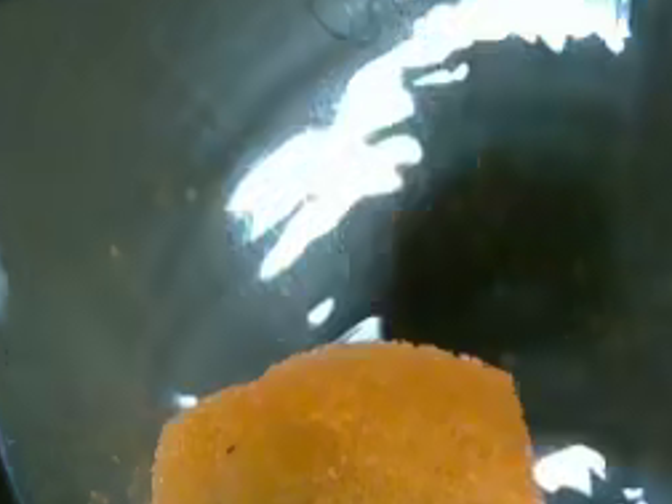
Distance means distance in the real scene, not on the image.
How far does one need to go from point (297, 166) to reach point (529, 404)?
69mm

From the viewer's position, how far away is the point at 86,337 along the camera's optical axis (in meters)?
0.195

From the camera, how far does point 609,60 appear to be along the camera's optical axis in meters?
0.168

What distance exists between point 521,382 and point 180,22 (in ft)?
0.338

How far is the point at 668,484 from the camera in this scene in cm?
18.0

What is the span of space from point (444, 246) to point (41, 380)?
9.8 centimetres

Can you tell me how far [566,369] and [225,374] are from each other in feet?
0.239

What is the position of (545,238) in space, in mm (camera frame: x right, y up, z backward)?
(42, 3, -176)

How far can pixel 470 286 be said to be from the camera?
18.0 centimetres

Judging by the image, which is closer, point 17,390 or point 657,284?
point 657,284

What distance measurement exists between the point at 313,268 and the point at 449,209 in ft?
0.102

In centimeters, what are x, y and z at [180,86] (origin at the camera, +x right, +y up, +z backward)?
(-3.3, 3.5, -18.1)

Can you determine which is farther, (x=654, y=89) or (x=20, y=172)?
(x=20, y=172)

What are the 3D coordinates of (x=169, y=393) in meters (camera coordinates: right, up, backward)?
(-0.038, -0.032, -0.194)

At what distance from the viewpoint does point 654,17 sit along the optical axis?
166 millimetres

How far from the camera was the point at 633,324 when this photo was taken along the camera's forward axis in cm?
17.6

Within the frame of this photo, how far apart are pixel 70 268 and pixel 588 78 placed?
0.117m

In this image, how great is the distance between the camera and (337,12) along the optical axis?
17.4 centimetres

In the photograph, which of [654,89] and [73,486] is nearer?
[654,89]

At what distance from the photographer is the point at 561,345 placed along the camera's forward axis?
0.179 m

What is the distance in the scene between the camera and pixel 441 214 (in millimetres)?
178
